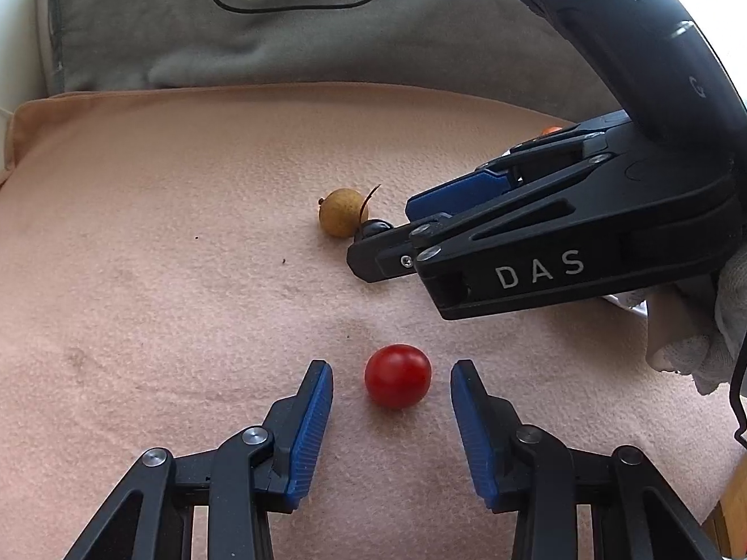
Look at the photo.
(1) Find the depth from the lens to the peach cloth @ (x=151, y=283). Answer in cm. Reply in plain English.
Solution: Roughly 14.0 centimeters from the viewpoint.
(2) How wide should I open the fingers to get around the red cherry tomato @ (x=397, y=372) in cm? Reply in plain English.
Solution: My estimate is 2.5 centimeters.
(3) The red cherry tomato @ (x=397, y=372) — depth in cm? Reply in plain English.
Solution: The camera is 12.2 centimeters from the red cherry tomato @ (x=397, y=372).
